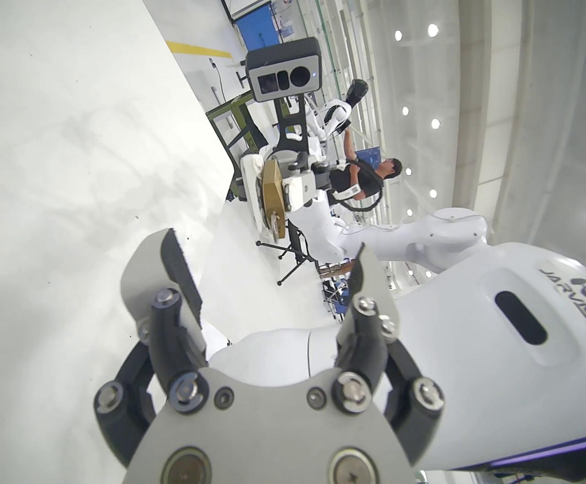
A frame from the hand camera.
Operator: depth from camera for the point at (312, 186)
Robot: 180 mm
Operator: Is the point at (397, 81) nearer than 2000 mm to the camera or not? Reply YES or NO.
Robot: NO
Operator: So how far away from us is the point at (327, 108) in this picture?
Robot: 2283 mm
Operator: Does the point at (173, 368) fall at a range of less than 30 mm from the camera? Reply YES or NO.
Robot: NO
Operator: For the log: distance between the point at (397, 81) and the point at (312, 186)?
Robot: 6259 mm
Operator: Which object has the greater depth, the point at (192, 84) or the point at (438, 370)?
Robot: the point at (192, 84)
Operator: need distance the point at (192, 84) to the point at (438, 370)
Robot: 2778 mm
